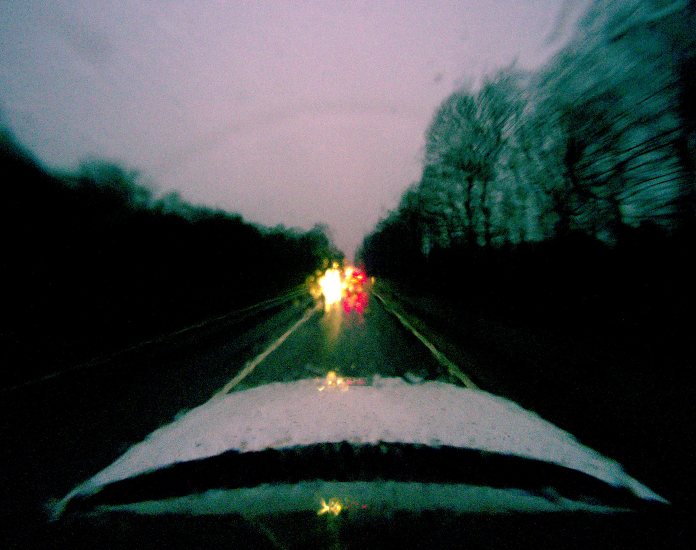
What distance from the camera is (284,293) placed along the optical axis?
23653 mm

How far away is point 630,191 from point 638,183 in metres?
0.37

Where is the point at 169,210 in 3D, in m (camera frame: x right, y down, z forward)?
(-18.01, -6.42, 28.49)

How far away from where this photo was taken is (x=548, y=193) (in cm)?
1267

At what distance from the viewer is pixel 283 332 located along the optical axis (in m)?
7.19

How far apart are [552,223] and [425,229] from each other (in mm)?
12745

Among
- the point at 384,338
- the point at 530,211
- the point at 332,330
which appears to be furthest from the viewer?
the point at 530,211

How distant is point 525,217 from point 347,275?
1417 cm

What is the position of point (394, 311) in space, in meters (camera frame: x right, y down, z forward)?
(1.89, 1.45, 11.33)

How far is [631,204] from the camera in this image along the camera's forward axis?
1077cm

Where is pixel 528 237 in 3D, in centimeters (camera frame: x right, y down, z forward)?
(1248, -254, 1937)

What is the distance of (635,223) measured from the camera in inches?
398

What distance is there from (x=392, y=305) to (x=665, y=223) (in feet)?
32.0

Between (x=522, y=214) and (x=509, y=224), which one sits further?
(x=509, y=224)

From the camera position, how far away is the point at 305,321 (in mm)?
8917

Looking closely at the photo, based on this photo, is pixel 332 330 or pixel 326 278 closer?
pixel 332 330

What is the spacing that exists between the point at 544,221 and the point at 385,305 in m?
8.74

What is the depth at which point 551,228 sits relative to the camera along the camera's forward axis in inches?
538

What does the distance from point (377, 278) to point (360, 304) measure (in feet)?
34.3

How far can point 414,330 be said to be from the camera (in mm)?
7466

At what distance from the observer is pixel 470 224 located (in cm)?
2244

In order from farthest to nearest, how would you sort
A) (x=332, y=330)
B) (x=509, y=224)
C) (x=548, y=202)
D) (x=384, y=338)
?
(x=509, y=224)
(x=548, y=202)
(x=332, y=330)
(x=384, y=338)
